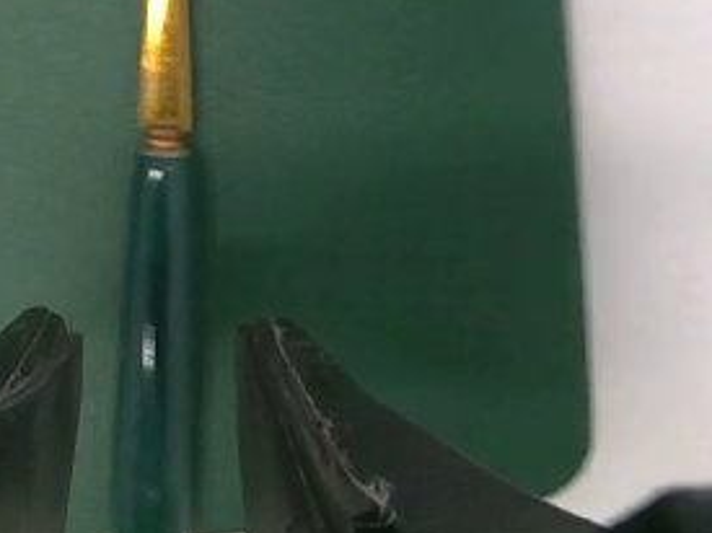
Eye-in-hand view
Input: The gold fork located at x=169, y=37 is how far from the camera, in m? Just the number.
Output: 0.171
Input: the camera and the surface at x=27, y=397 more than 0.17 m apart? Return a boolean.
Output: false
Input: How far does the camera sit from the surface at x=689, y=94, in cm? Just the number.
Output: 18.7
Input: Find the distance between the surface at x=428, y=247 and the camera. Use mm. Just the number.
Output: 188
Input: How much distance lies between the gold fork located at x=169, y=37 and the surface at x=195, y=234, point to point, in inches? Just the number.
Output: 1.4
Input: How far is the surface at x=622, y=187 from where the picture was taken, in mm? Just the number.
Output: 191
